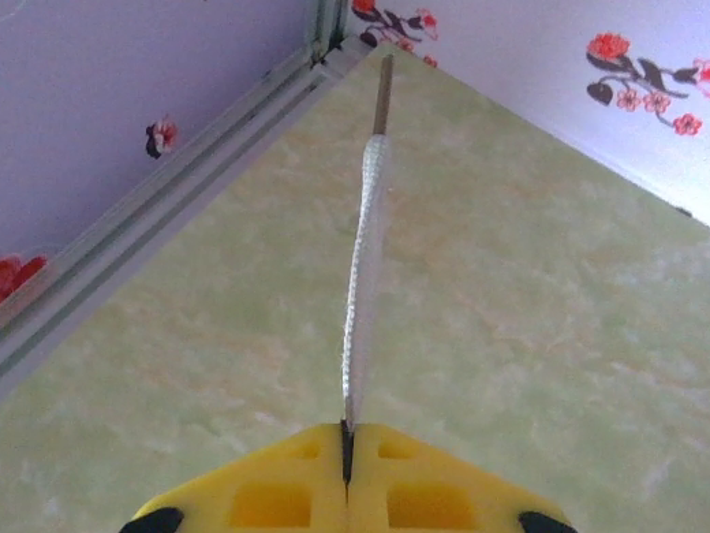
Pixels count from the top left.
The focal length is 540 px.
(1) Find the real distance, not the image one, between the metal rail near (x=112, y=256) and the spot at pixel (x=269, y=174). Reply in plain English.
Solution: About 145 millimeters apart.
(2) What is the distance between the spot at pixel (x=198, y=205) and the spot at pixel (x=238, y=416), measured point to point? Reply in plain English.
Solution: I'd say 179 millimeters.
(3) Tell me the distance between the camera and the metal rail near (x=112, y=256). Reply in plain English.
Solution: The camera is 423 millimeters from the metal rail near (x=112, y=256).
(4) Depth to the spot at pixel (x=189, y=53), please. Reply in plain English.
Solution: Depth: 437 millimeters.
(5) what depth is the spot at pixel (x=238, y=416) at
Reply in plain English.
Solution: Its depth is about 365 millimeters.
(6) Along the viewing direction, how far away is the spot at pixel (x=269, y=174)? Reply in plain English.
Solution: 461 millimeters from the camera.
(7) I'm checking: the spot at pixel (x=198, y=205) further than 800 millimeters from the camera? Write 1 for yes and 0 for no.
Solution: 0
